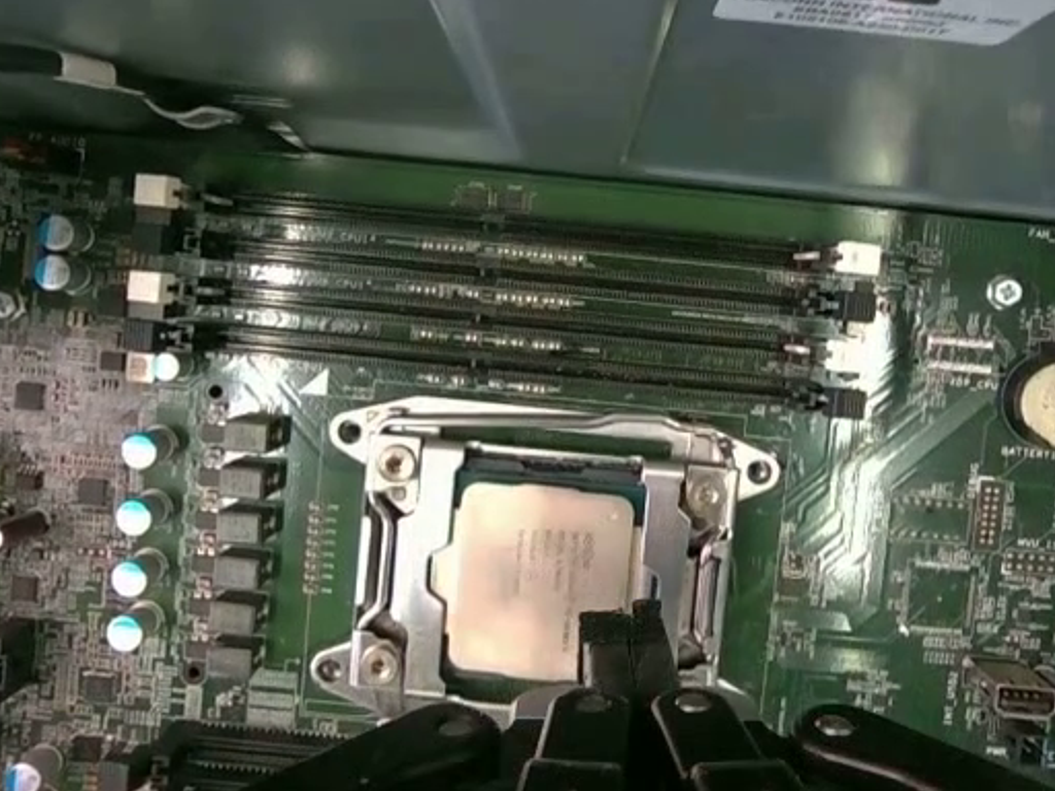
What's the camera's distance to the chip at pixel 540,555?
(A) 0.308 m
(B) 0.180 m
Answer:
B
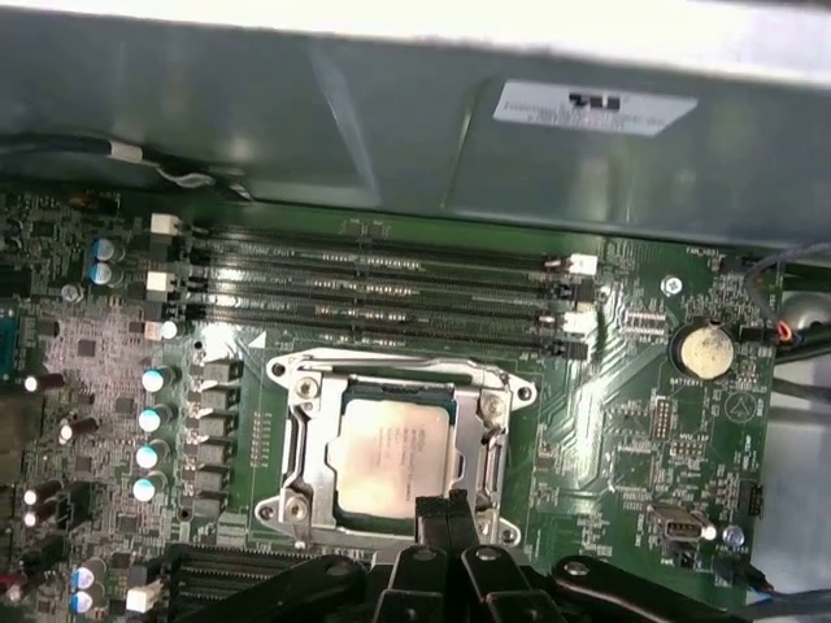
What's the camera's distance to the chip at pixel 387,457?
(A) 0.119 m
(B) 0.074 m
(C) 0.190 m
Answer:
C
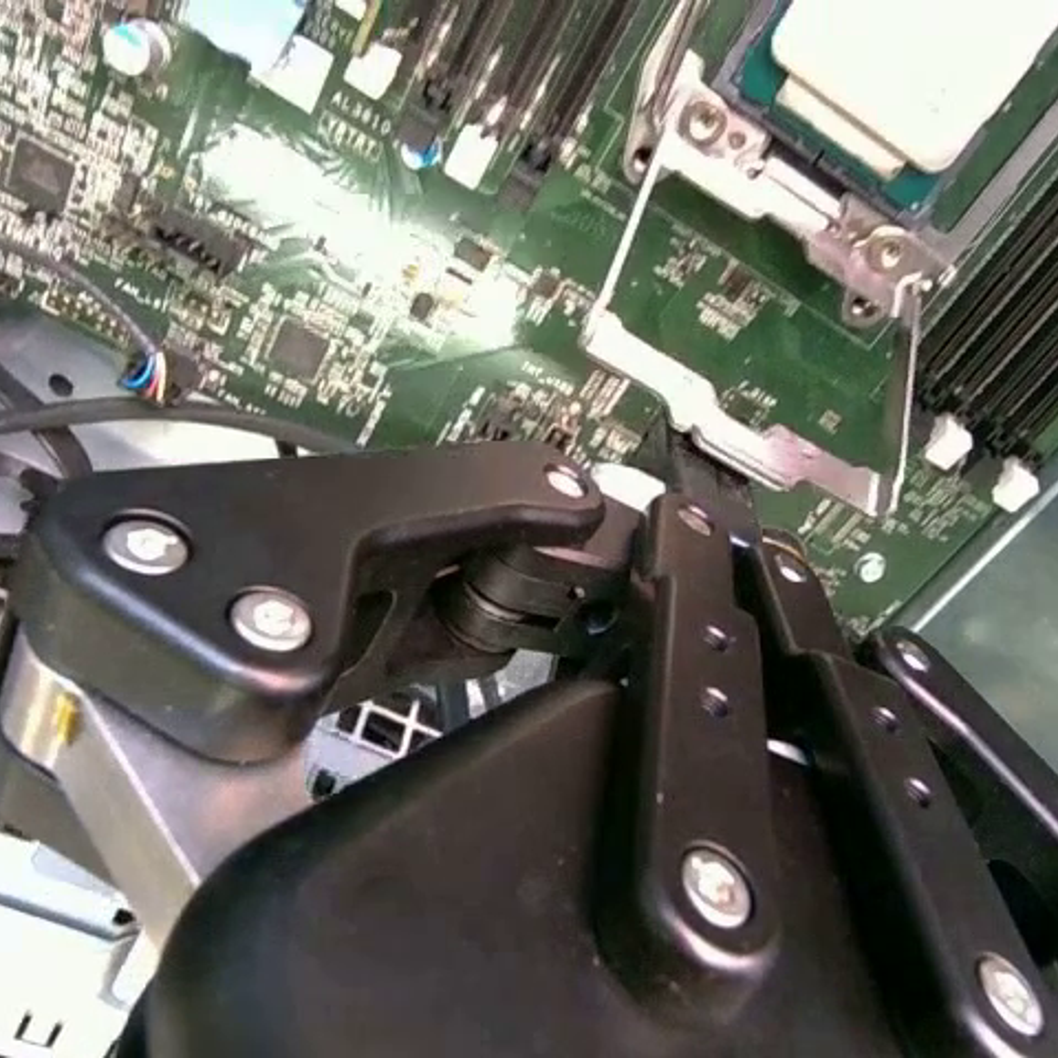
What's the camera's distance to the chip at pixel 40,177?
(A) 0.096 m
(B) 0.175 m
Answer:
B
